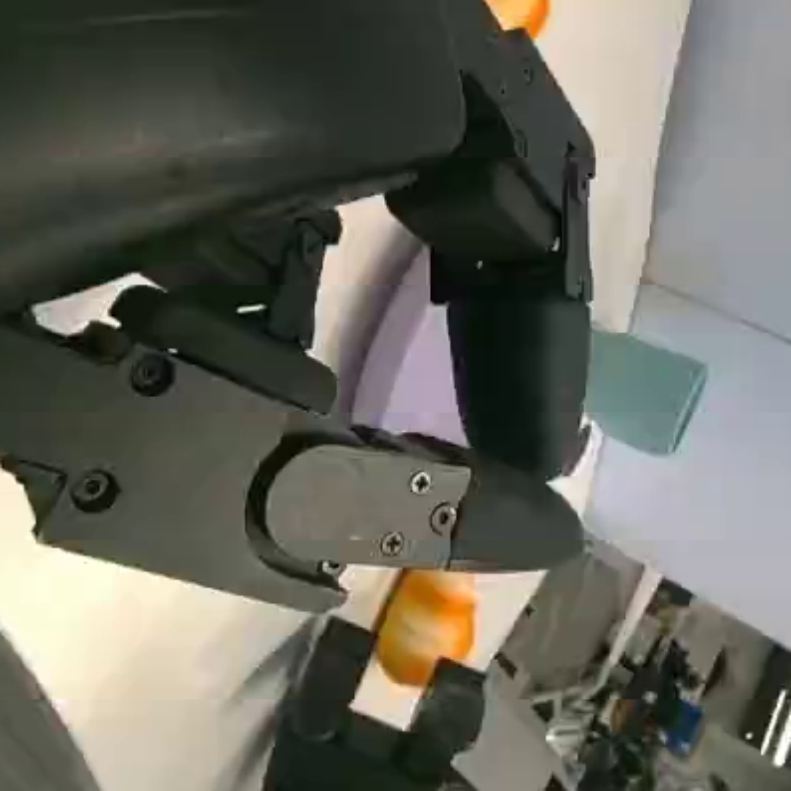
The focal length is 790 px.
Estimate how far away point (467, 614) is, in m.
0.455
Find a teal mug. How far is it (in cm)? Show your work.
Location: (648, 395)
Edge pixels: (617, 442), (654, 345)
Size in the image = √((654 - 617)² + (442 - 345)²) = 104 px
Real size ≈ 7.9 cm
Distance = focal length · real size / size in the image = 790 · 7.9 / 104 = 60.0 cm
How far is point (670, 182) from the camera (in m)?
0.635
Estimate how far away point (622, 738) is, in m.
2.210
